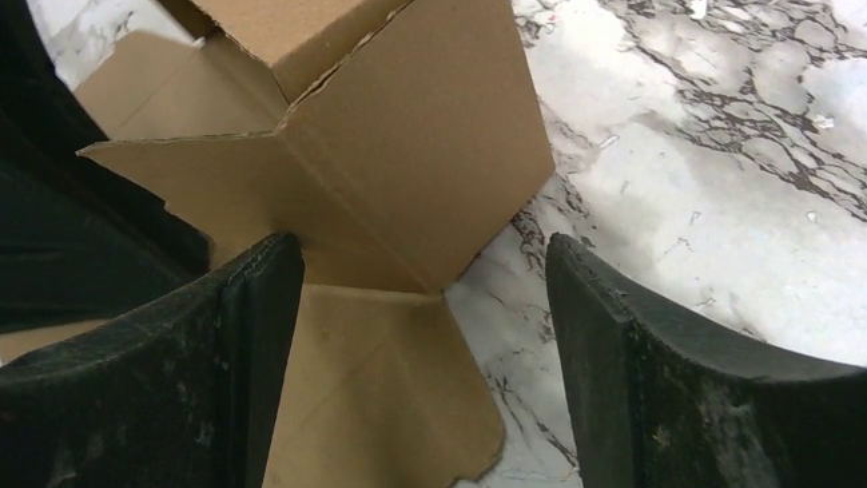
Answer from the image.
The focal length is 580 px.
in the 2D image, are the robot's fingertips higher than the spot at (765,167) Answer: no
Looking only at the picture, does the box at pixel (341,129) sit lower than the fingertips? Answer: no
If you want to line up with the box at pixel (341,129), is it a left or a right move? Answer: left
